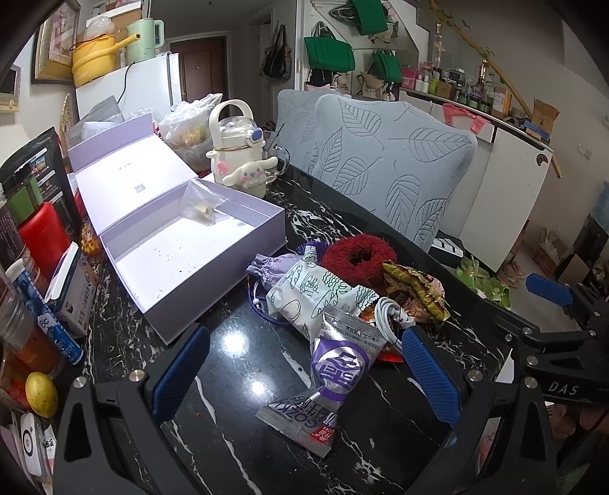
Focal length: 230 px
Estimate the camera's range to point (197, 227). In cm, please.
approximately 37.0cm

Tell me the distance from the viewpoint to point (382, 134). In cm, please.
approximately 49.0cm

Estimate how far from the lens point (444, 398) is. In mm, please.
approximately 62mm

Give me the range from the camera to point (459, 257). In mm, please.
approximately 1259mm

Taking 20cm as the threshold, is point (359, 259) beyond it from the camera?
yes

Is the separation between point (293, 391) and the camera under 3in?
no

